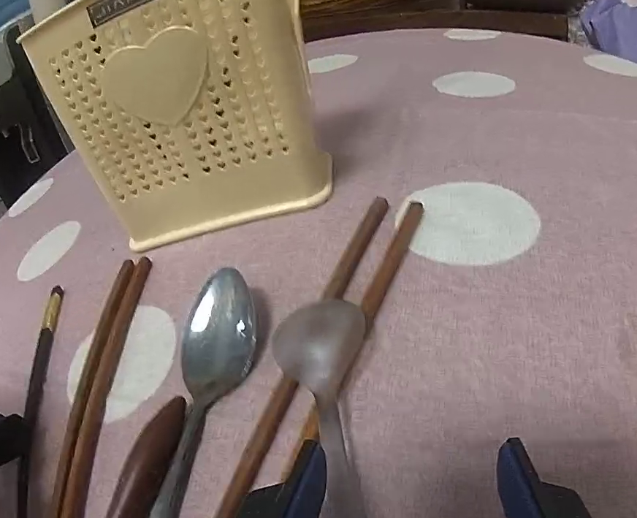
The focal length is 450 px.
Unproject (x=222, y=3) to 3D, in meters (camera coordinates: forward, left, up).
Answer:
(0.177, 0.048, 0.116)

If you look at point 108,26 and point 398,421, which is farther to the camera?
point 108,26

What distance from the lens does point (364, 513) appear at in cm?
12.0

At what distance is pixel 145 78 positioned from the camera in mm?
198

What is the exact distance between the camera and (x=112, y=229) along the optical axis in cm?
31.1

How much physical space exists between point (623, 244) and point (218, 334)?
18.4cm

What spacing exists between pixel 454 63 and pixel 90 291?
0.37 meters

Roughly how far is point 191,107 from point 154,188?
0.184 ft

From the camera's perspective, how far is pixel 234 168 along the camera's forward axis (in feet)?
0.78

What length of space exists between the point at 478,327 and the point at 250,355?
90mm

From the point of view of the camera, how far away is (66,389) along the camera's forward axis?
0.20 m

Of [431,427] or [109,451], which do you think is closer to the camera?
[431,427]

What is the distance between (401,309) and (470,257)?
42mm

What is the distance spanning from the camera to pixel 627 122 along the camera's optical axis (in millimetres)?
262

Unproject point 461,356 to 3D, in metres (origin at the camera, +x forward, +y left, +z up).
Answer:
(0.154, -0.051, -0.035)

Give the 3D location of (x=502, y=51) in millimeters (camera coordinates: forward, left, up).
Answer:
(418, -182, 231)

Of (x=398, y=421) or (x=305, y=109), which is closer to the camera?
(x=398, y=421)

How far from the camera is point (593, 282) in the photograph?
16.2 cm

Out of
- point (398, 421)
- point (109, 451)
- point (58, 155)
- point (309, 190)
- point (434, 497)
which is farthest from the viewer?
point (58, 155)

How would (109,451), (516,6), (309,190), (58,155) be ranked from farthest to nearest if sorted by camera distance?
(58,155), (516,6), (309,190), (109,451)

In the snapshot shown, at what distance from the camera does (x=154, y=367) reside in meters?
0.19

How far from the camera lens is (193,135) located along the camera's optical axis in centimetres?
22.6

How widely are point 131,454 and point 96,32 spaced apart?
0.19m
